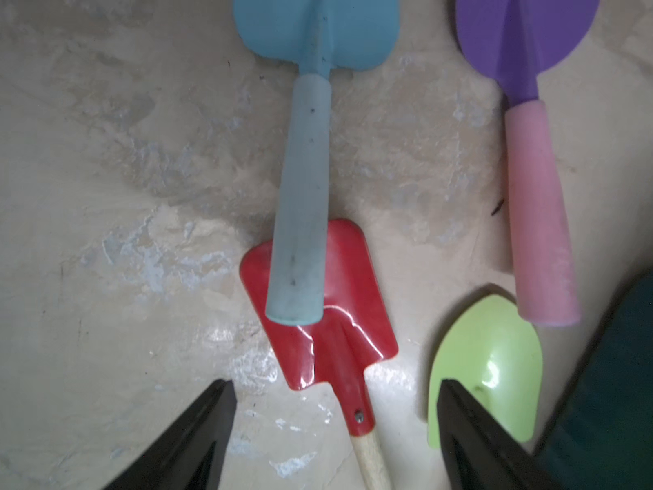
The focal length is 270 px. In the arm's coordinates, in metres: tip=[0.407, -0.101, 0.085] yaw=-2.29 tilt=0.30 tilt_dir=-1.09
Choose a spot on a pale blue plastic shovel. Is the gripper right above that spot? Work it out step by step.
Pale blue plastic shovel: pixel (303, 190)
Going straight down, the gripper lands at: (327, 320)
Offset right in the picture ~ -0.010 m
Offset up in the picture ~ 0.064 m
Picture right, in the arm's axes = (cos(yaw), sin(yaw)) = (cos(-2.29), sin(-2.29)) = (-0.659, -0.752)
Picture up, in the arm's axes = (-sin(yaw), cos(yaw)) = (0.752, -0.659)
Move = offset right * picture right + offset up * picture up = -0.010 * (-0.659, -0.752) + 0.064 * (0.752, -0.659) = (0.055, -0.035) m
Goal = tip + move = (0.407, -0.101) + (0.055, -0.035) = (0.462, -0.136) m
Distance to move = sqrt(0.055**2 + (-0.035)**2) = 0.065 m
Lined up (within 0.02 m)? 0.065 >= 0.02, so no
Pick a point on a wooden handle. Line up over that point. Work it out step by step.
Wooden handle: pixel (371, 461)
Going straight down, the gripper lands at: (327, 320)
Offset right in the picture ~ 0.024 m
Offset up in the picture ~ -0.077 m
Picture right, in the arm's axes = (cos(yaw), sin(yaw)) = (cos(-2.29), sin(-2.29)) = (-0.659, -0.752)
Picture up, in the arm's axes = (-sin(yaw), cos(yaw)) = (0.752, -0.659)
Move = offset right * picture right + offset up * picture up = 0.024 * (-0.659, -0.752) + (-0.077) * (0.752, -0.659) = (-0.074, 0.033) m
Goal = tip + move = (0.407, -0.101) + (-0.074, 0.033) = (0.333, -0.068) m
Distance to move = sqrt((-0.074)**2 + 0.033**2) = 0.081 m
Lined up already (within 0.02 m)? 0.081 >= 0.02, so no
